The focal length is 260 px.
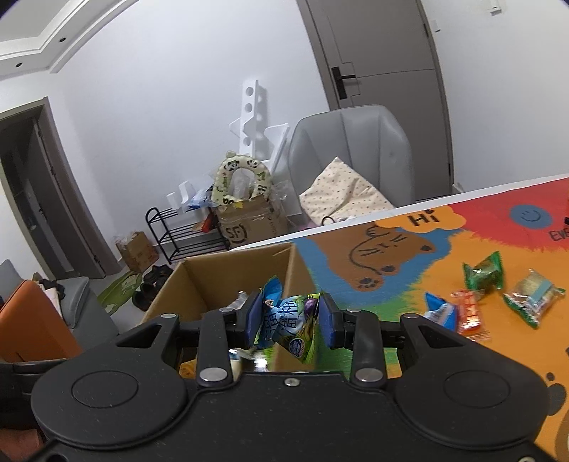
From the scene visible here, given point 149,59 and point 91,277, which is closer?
point 149,59

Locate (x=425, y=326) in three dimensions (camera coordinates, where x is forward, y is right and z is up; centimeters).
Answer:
(8.2, 4.7, -3.3)

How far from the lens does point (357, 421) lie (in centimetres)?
4.2

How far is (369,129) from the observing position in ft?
3.066

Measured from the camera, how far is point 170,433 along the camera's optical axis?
0.119ft

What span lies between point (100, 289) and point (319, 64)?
111.09 inches

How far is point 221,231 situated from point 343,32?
1727 millimetres

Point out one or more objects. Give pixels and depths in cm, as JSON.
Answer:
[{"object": "blue-green candy bag", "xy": [290, 322], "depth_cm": 12.8}]

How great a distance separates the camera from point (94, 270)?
235.6cm

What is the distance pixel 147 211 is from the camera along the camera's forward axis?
201.5 centimetres

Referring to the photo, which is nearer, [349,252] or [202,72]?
[349,252]

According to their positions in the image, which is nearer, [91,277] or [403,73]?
[403,73]

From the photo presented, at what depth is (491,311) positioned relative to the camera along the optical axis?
235 mm

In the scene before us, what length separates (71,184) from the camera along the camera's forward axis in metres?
1.870

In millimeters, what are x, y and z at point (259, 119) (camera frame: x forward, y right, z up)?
(1723, -224, 801)

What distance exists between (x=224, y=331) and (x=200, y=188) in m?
2.132

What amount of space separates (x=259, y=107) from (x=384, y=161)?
1.119 meters

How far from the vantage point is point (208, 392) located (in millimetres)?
50
